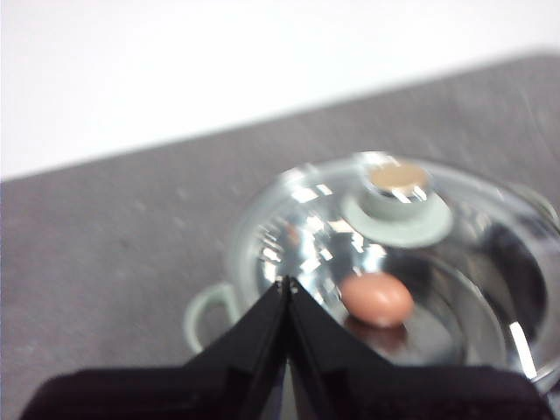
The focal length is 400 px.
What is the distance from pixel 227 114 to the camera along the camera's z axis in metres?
0.794

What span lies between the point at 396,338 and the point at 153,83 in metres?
0.596

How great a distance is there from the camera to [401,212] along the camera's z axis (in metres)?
0.255

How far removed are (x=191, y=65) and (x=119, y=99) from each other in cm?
14.0

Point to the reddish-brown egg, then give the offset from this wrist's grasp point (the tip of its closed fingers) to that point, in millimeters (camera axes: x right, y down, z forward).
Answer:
(379,298), offset (78, 48, 202)

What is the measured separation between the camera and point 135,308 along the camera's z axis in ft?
1.461

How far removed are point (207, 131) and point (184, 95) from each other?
0.255 ft

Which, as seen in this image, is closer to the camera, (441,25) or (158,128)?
(158,128)

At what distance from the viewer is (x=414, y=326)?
14.23 inches

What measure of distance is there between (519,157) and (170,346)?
1.809 ft

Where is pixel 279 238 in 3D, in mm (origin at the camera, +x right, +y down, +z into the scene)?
(-6, 25, 354)

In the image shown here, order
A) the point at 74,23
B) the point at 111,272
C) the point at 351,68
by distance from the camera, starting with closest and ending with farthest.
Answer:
the point at 111,272 → the point at 74,23 → the point at 351,68

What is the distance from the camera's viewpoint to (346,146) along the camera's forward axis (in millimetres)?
670

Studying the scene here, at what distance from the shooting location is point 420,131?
0.686 m

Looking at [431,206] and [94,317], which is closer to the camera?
[431,206]

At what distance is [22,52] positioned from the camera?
611 mm

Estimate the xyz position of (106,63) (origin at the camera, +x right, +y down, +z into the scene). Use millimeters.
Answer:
(-300, -245, 665)

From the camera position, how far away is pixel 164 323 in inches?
16.74
